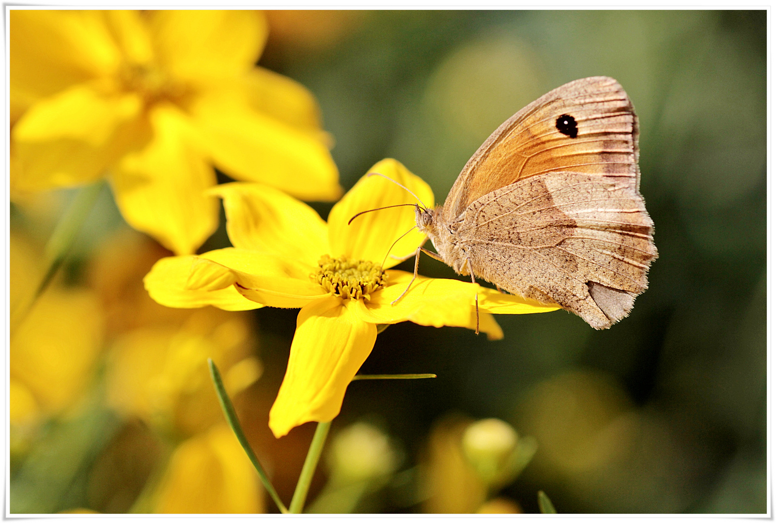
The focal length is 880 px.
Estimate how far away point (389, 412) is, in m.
0.12
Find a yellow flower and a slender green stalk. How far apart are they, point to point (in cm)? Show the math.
Yellow flower: at (324, 283), depth ~ 9.4 cm
Slender green stalk: at (243, 438), depth ~ 8.6 cm
Difference in the image plane ~ 1.7 cm
Depth difference = 9.4 - 8.6 = 0.8 cm
Straight-line distance = sqrt(difference in the image plane**2 + depth difference**2) = sqrt(1.7**2 + 0.8**2) = 1.9 cm
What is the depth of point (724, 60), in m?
0.12
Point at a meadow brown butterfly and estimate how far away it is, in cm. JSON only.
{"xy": [555, 207], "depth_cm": 10.4}
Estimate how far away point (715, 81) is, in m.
0.12
